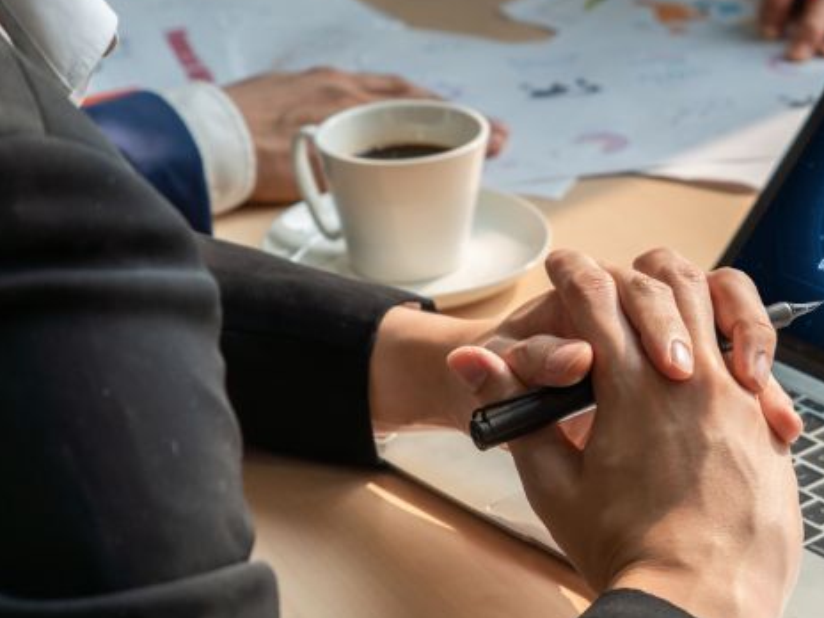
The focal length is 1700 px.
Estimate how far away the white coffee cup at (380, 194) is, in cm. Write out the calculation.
Endpoints: (292, 157), (486, 157)
Real span ~ 12.8 cm
Span in pixels = 486 - 292 = 194 px
Distance from the camera = focal length * real span / span in pixels = 1700 * 12.8 / 194 = 112.2 cm
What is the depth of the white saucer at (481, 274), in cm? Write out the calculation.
Endpoints: (266, 250), (550, 226)
Real span ~ 19.5 cm
Span in pixels = sqrt((550 - 266)**2 + (250 - 226)**2) = 285 px
Distance from the camera = focal length * real span / span in pixels = 1700 * 19.5 / 285 = 116.3 cm
